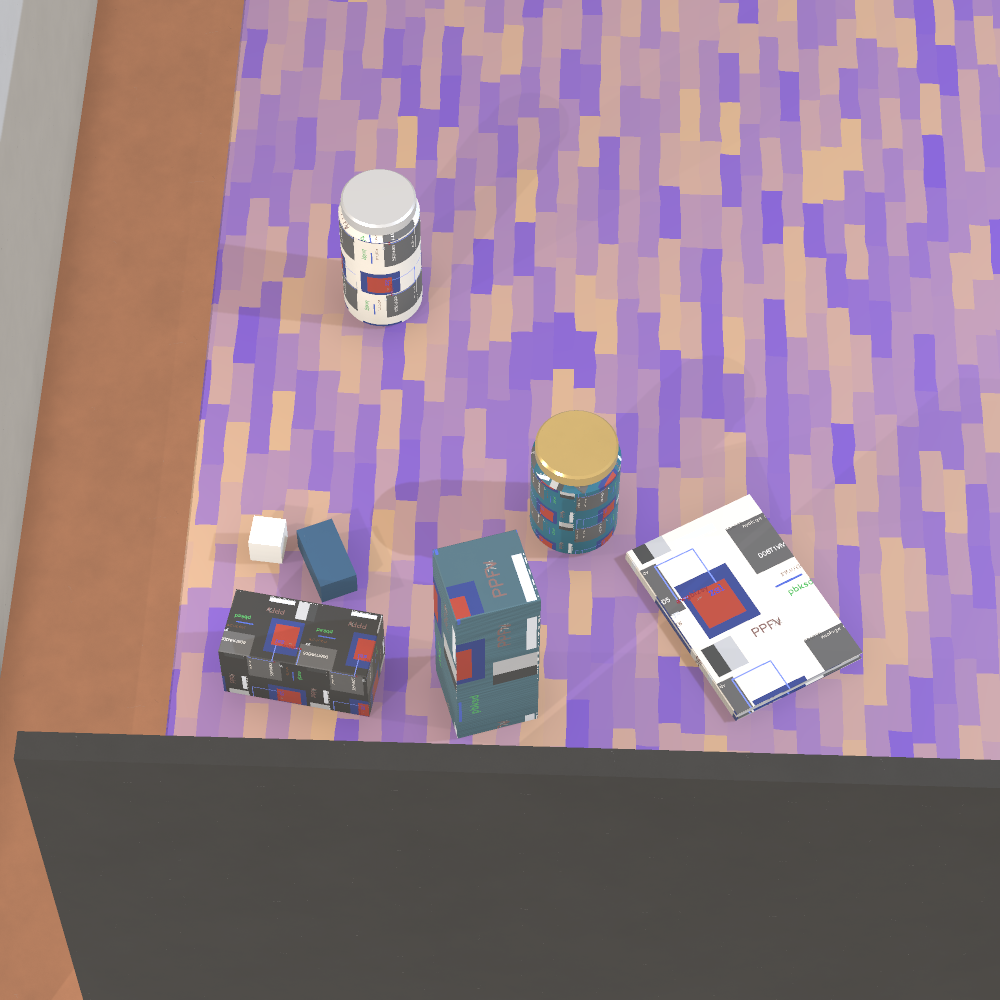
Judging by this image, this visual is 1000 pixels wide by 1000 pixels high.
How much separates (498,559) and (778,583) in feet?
1.068

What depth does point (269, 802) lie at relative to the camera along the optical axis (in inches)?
74.16

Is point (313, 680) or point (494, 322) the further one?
point (494, 322)

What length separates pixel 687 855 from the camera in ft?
6.328

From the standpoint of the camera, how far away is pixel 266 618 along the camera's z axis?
249.8 cm

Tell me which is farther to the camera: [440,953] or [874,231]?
[874,231]

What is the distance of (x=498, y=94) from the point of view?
9.557 feet

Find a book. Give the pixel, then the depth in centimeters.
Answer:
(743,606), 257.5 centimeters

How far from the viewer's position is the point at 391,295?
2.710 m

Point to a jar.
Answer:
(380, 247)

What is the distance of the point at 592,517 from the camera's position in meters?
2.565

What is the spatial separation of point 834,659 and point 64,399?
48.72 inches

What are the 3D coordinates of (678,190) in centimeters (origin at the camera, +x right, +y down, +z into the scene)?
(17.4, -30.2, 284.6)

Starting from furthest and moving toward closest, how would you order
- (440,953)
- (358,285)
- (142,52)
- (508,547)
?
(142,52)
(358,285)
(508,547)
(440,953)

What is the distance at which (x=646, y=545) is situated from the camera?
261.0 cm

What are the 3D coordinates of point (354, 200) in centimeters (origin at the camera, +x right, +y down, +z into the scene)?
(-13.2, -27.1, 264.3)

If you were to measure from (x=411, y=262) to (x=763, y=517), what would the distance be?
1.314 ft

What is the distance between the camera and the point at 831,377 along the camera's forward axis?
2.725 meters

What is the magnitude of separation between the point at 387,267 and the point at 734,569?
1.386ft
